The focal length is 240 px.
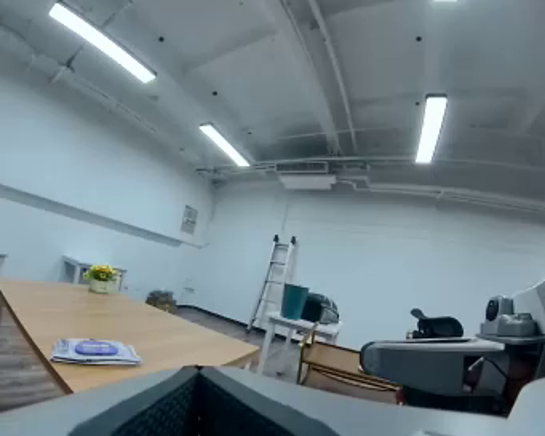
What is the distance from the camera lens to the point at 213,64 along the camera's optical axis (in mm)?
2742

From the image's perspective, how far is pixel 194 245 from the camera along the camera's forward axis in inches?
197.08

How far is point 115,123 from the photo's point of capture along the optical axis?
3.135m

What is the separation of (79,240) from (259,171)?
3.454 m

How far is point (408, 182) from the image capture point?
3960 mm

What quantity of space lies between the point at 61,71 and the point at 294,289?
3.586 metres

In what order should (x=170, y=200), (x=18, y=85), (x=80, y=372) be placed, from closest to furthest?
(x=80, y=372) → (x=18, y=85) → (x=170, y=200)

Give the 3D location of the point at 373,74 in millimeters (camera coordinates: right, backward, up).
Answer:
(1263, -2772, 1694)

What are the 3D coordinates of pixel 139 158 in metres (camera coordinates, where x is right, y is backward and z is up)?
(-2.160, -3.611, 1.066)

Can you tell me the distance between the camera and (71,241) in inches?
101.67

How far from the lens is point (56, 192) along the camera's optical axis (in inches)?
91.75

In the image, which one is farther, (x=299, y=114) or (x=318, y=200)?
(x=318, y=200)

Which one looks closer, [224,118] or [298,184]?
[224,118]

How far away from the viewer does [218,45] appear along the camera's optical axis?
2453 mm

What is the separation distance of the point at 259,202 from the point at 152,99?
113.34 inches

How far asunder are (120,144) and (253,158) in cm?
234.0

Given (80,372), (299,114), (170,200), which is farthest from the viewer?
(170,200)

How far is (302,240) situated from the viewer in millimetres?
4599

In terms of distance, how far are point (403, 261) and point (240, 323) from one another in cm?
309.4

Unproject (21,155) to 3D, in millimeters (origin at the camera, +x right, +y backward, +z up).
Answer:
(-2907, -1873, 899)

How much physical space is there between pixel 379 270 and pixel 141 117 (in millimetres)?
4466

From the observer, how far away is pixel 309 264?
4.412 m
